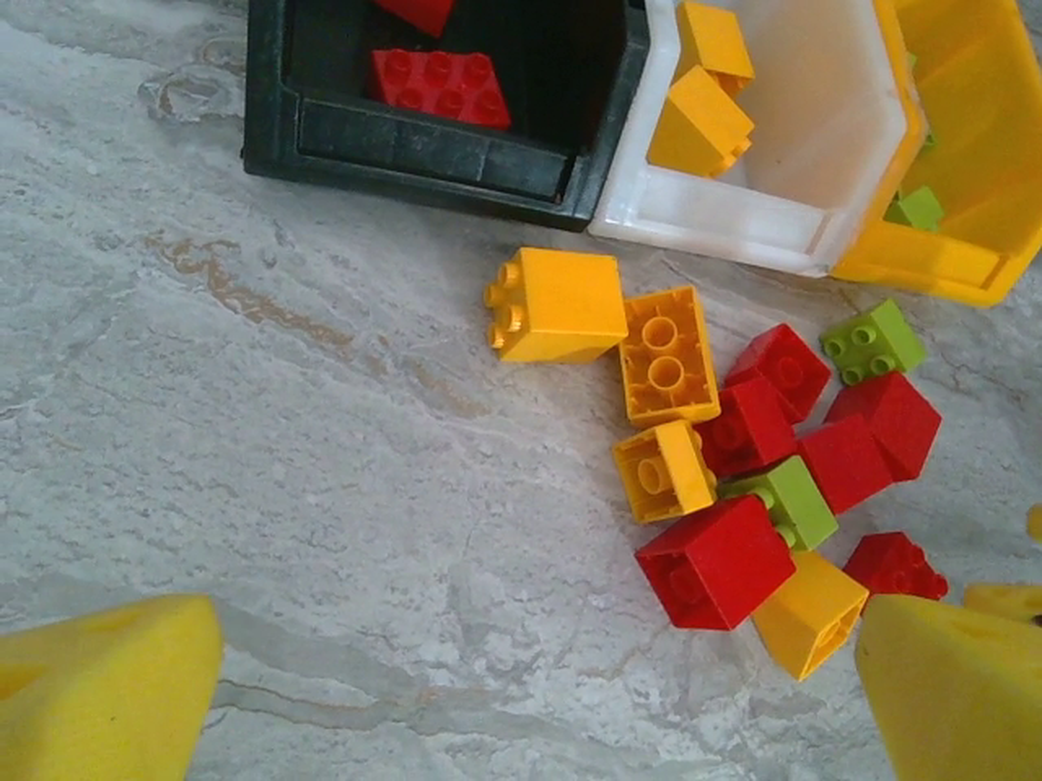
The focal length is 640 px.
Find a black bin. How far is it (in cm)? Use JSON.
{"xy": [570, 57], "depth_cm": 24.1}
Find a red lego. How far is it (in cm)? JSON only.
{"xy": [722, 560], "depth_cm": 21.6}
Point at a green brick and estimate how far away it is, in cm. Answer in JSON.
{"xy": [801, 516], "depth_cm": 23.4}
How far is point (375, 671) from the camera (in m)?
0.193
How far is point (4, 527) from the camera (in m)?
0.168
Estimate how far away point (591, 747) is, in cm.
21.2
